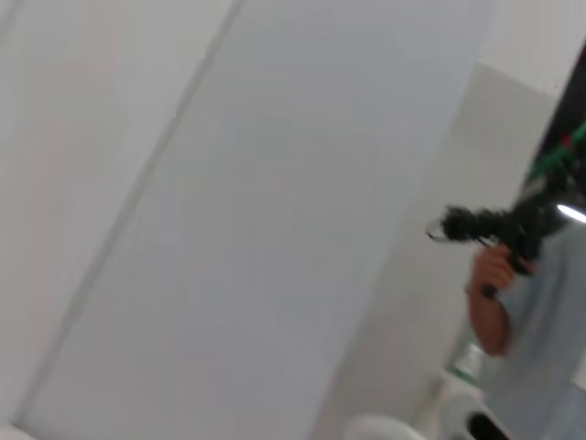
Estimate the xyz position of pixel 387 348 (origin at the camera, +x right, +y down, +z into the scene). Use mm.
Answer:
(306, 382, 1696)

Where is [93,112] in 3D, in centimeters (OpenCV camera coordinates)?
(-22.3, -12.8, 65.0)

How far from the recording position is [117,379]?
2.648ft

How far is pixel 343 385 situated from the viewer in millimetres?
1671

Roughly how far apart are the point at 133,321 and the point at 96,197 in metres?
0.195

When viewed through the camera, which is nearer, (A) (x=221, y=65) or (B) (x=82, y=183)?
(B) (x=82, y=183)

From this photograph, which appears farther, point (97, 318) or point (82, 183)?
point (97, 318)

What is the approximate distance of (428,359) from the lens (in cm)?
170.0

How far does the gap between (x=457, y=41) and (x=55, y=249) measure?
0.664m

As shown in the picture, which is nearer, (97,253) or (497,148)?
(97,253)

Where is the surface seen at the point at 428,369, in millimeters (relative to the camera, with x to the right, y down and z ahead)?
(427, 445, 1697)

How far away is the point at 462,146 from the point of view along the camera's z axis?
177.3 cm

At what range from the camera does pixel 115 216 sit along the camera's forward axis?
83.0cm

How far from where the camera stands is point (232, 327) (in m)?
0.823

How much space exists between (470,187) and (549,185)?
0.556 metres

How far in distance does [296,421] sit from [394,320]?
3.127ft

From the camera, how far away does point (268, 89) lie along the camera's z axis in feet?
2.828

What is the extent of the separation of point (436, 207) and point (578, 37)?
74.7 centimetres

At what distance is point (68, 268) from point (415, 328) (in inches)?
47.24

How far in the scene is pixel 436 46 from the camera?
877 mm

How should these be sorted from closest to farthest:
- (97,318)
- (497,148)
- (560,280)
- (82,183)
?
(82,183) < (97,318) < (560,280) < (497,148)

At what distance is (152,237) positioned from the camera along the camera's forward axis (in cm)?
83.9

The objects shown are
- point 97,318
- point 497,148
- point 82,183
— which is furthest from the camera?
point 497,148
